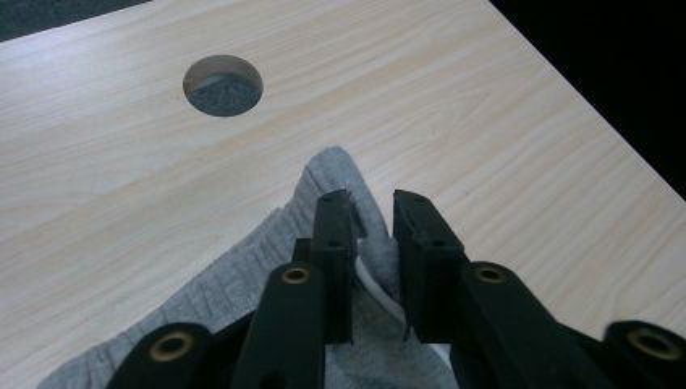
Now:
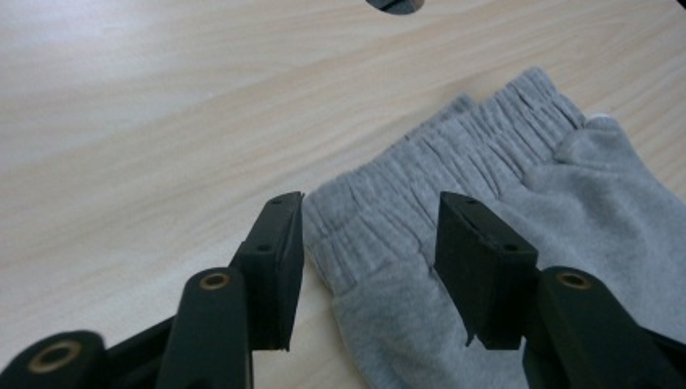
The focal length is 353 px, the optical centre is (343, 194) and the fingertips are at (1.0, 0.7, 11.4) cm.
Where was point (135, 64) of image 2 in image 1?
out of view
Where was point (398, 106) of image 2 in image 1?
[213, 225]
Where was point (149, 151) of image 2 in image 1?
out of view
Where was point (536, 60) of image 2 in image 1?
[383, 148]
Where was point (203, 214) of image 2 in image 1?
out of view
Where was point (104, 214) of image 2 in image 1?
out of view
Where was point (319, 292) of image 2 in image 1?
out of view
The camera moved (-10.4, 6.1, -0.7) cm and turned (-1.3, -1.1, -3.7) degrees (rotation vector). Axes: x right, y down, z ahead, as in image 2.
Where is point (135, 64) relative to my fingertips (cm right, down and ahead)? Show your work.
In image 1: out of view, so can't triangulate
Estimated depth: about 18.1 cm
Right of the camera: about -10.8 cm
Down from the camera: about -6.8 cm
From the fingertips = (right, down, depth) - fingertips = (-10.8, -6.8, 18.1) - (1.0, 0.7, 11.4) = (-11.8, -7.5, 6.7) cm
Would the fingertips close on that exact spot? no
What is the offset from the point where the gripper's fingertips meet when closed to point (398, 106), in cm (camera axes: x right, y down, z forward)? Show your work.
In image 1: (213, 225)
Lens distortion: small
Without the rotation = (213, 225) rotated by (1.3, 1.1, 3.7) degrees = (219, 209)
Shift in x = 219 - 398 = -179 px
Pixels from centre = 219 - 343 = -124 px
Depth = (focal length * move right - pixels from centre * move ahead) / shift = (353 * (-10.4) - (-124) * (-0.7)) / (-179) = (-3671.2 - 86.8) / (-179) = -3758 / (-179) = 21.0 cm
Right of the camera = (x - centre x) * depth / focal length = (398 - 343) * 21.0 / 353 = 3.3 cm
Down from the camera = (y - centre y) * depth / focal length = (106 - 194) * 21.0 / 353 = -5.2 cm
From the fingertips = (right, down, depth) - fingertips = (3.3, -5.2, 21.0) - (1.0, 0.7, 11.4) = (2.3, -5.9, 9.6) cm
Would the fingertips close on that exact spot? no
